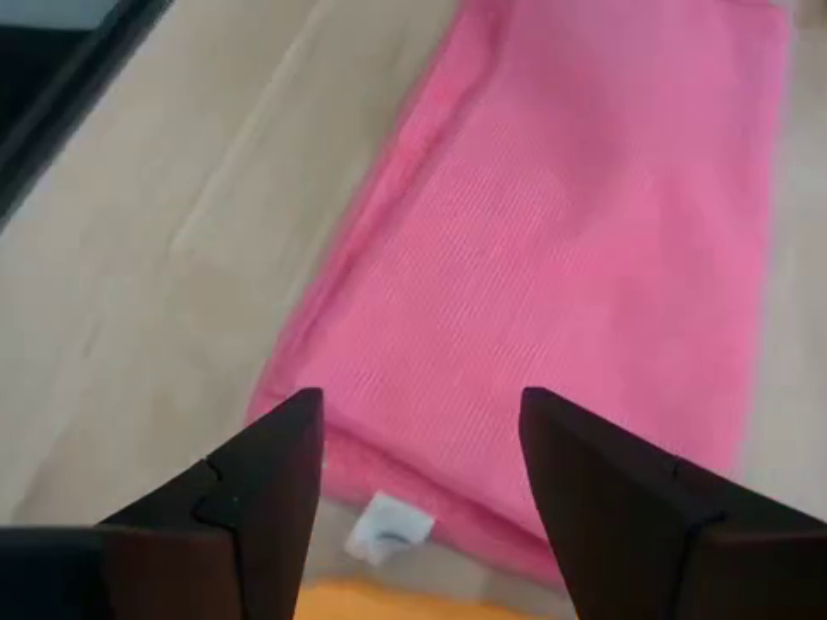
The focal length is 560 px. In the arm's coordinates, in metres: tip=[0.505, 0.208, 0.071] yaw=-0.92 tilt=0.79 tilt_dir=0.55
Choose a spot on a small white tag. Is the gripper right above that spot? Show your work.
Small white tag: at (391, 527)
Where the gripper would land: (387, 469)
Gap right in the image ≈ 0.002 m
Gap up in the image ≈ -0.018 m
Image right, in the arm's axes = (cos(yaw), sin(yaw)) = (cos(-0.92), sin(-0.92)) = (0.606, -0.796)
Image up, in the arm's axes = (-sin(yaw), cos(yaw)) = (0.796, 0.606)
Move = gap right · image right + gap up · image up = 0.002 · (0.606, -0.796) + (-0.018) · (0.796, 0.606) = (-0.013, -0.012) m
Target = tip + move = (0.505, 0.208) + (-0.013, -0.012) = (0.492, 0.196) m
Distance to move = √((-0.013)² + (-0.012)²) = 0.018 m
Lined up (within 0.02 m)? 0.018 < 0.02, so yes
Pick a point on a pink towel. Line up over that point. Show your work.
Pink towel: at (548, 250)
Where the gripper would land: (387, 469)
Gap right in the image ≈ 0.062 m
Gap up in the image ≈ 0.083 m
Image right, in the arm's axes = (cos(yaw), sin(yaw)) = (cos(-0.92), sin(-0.92)) = (0.606, -0.796)
Image up, in the arm's axes = (-sin(yaw), cos(yaw)) = (0.796, 0.606)
Move = gap right · image right + gap up · image up = 0.062 · (0.606, -0.796) + 0.083 · (0.796, 0.606) = (0.104, 0.001) m
Target = tip + move = (0.505, 0.208) + (0.104, 0.001) = (0.609, 0.209) m
Distance to move = √(0.104² + 0.001²) = 0.104 m
Already lined up (within 0.02 m)? 0.104 ≥ 0.02, so no
